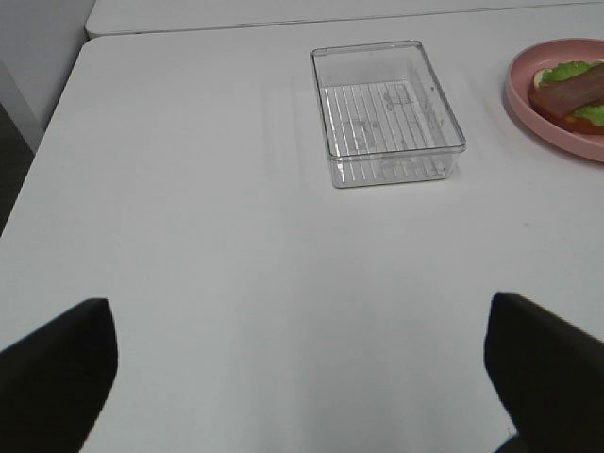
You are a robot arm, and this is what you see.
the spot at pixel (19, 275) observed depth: 424mm.
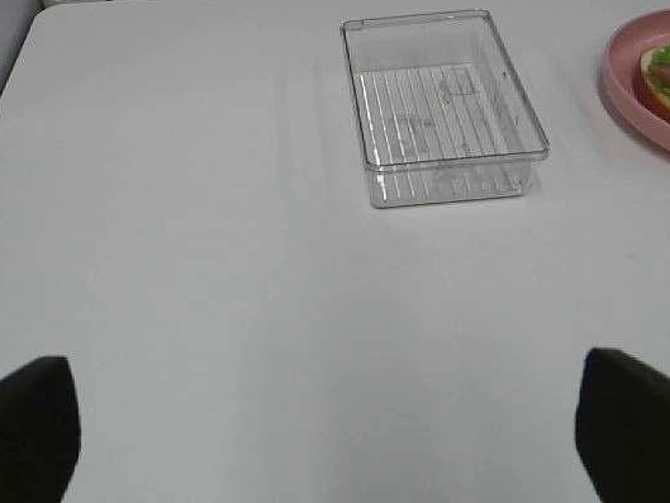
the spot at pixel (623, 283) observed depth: 434mm.
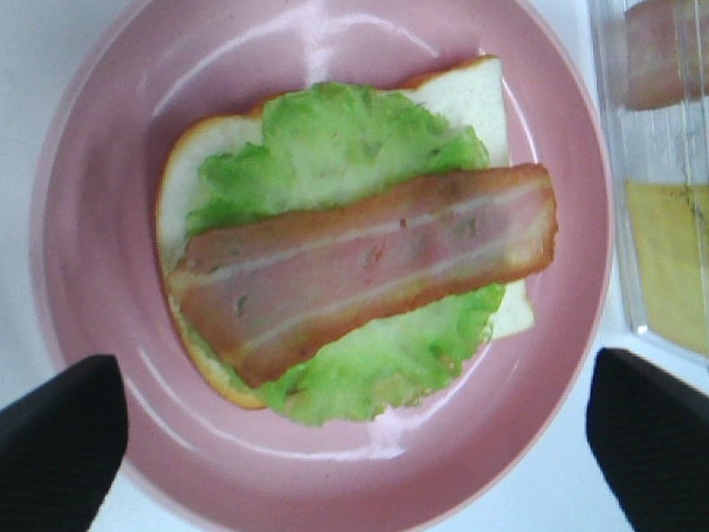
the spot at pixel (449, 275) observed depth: 199mm.
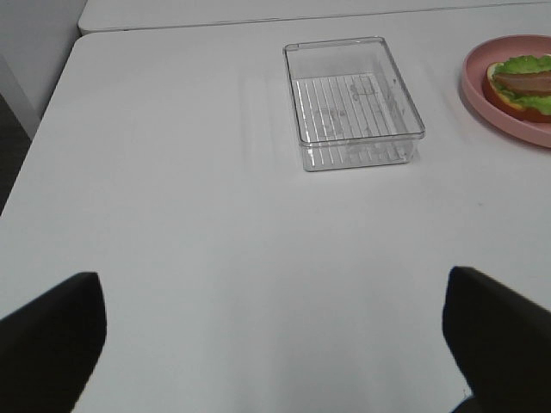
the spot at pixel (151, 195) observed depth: 464mm.
